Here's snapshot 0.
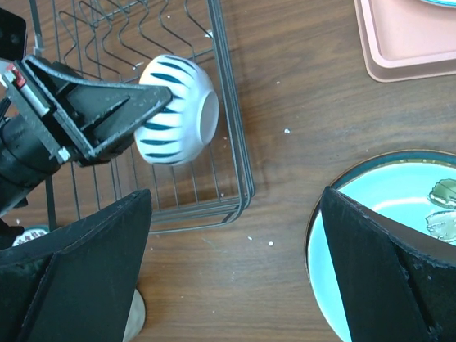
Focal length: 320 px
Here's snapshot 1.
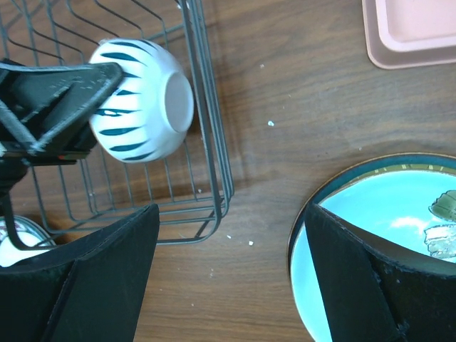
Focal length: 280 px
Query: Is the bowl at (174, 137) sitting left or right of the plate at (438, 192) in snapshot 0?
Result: left
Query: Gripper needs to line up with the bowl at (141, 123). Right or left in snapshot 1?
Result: left
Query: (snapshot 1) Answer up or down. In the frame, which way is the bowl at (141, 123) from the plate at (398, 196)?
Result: up
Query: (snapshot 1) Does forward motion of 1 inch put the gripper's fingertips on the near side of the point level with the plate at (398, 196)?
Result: yep
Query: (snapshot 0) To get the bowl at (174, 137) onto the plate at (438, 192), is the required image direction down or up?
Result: down
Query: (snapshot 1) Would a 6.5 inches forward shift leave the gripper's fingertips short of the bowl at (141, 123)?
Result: nope
